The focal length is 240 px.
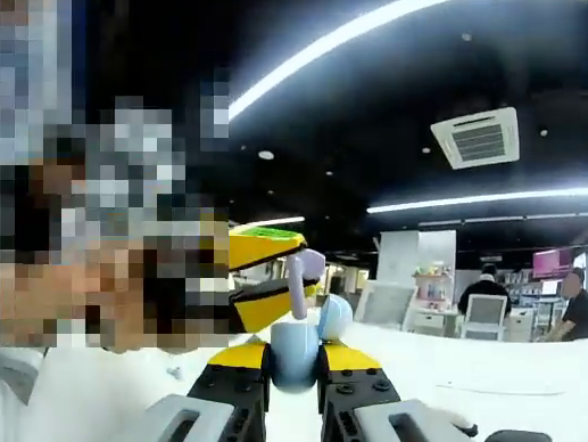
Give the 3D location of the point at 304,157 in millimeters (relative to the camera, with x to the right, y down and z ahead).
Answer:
(143, -898, 3338)

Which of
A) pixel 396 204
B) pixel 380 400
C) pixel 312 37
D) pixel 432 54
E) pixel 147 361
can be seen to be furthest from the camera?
pixel 396 204

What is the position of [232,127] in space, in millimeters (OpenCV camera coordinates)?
(-812, -1245, 2943)

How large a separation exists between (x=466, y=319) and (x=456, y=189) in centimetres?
207.9

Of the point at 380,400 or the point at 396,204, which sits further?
the point at 396,204

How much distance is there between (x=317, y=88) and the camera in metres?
2.098

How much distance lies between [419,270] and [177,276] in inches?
165.93

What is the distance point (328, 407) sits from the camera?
5.9 cm

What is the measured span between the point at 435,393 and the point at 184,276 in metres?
0.434

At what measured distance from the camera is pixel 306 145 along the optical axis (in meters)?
3.042

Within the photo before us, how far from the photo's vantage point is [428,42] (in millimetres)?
1266

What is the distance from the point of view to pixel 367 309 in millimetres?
1414

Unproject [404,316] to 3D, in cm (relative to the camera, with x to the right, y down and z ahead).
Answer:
(78.3, 66.9, 148.3)

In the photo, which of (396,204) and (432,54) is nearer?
(432,54)

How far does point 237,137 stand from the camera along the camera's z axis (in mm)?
3150

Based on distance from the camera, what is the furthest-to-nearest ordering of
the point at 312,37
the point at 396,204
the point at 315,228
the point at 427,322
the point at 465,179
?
the point at 315,228 → the point at 396,204 → the point at 465,179 → the point at 427,322 → the point at 312,37

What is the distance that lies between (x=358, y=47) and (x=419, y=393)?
2.138 meters

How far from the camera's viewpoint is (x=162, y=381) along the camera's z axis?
0.767ft

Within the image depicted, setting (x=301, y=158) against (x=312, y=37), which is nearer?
(x=312, y=37)

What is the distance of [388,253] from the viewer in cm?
511.5

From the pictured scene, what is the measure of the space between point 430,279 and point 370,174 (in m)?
1.973

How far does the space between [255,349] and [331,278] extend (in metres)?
6.013

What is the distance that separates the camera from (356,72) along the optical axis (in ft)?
5.893
